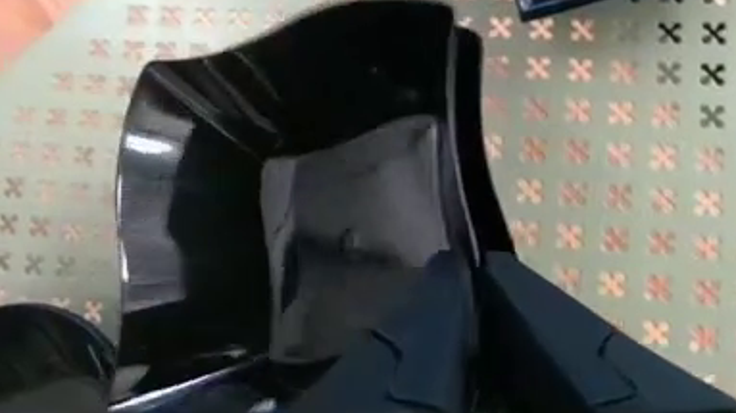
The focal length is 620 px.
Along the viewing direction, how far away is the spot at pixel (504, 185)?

That's 16.4 cm.

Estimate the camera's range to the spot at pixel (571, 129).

I'd estimate 16.1 cm.

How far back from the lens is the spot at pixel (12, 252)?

19.6 cm.

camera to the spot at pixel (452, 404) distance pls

Looks like 6.4 cm.

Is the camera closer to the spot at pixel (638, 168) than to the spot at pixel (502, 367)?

Nope.

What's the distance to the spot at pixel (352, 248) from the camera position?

It's 14.0 cm away.

